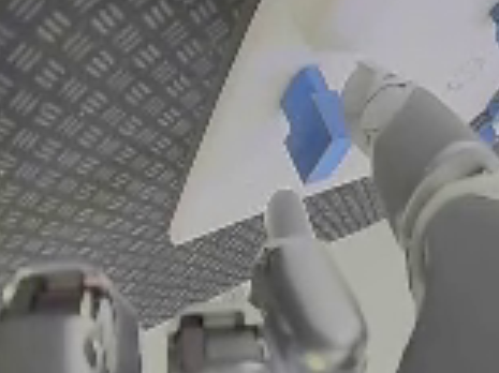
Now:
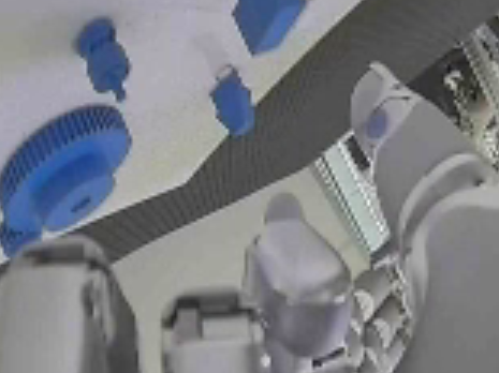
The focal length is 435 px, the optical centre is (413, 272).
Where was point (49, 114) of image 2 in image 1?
out of view
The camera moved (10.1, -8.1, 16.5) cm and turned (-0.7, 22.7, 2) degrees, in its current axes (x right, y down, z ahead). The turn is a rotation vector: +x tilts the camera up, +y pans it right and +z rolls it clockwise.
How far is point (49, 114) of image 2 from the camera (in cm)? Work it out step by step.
In image 1: out of view, so can't triangulate
Estimated depth ≈ 12.2 cm
